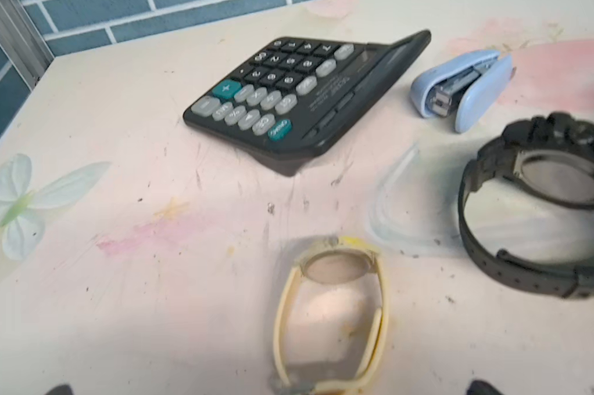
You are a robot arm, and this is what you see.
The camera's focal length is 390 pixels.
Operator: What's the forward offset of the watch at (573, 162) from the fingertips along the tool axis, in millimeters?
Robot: 86 millimeters.
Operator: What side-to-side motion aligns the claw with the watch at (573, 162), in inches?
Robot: Right by 5.1 inches.
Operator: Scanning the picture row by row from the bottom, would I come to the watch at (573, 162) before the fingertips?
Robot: No.
